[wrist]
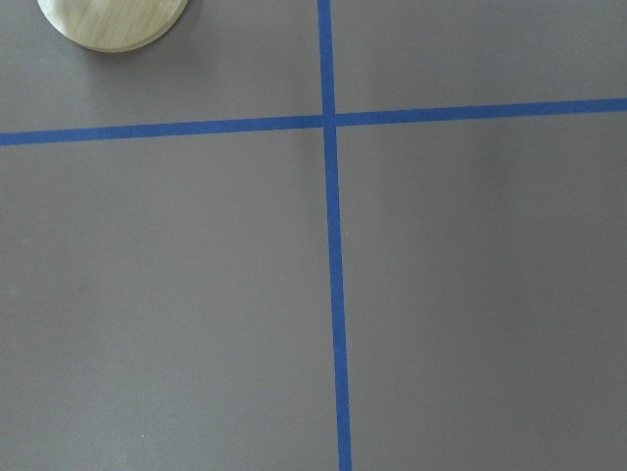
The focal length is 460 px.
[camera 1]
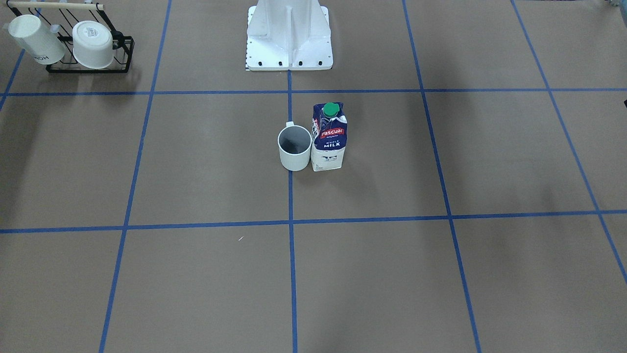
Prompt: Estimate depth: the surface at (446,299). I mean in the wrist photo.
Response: 35.5 cm.

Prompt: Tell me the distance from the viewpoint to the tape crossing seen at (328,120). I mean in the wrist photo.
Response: 35.8 cm.

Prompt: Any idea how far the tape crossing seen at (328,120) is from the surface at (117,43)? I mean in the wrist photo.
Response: 17.4 cm.

